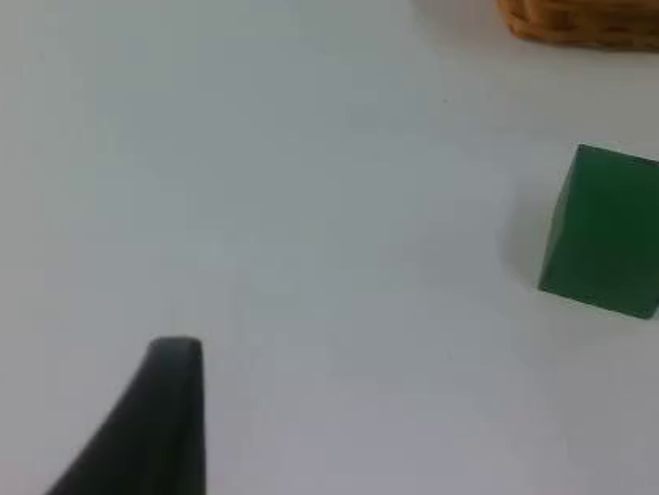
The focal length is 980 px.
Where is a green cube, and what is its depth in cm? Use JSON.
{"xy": [619, 228], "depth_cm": 40.7}
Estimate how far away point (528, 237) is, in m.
0.463
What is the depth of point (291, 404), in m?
0.416
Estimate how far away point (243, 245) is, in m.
0.467
